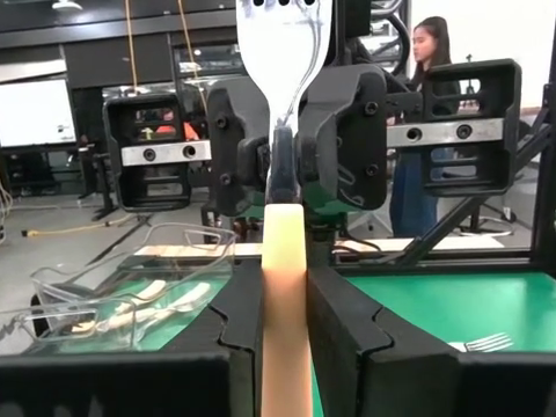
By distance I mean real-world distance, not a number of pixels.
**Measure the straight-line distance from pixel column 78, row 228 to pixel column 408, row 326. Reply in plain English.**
I'd say 4.096 m.

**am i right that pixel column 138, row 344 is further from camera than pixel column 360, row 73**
yes

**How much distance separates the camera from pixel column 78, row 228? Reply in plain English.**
The depth is 3.617 m.

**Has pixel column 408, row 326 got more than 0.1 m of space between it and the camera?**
no

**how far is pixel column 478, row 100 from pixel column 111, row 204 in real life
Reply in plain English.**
It's about 4.401 m.

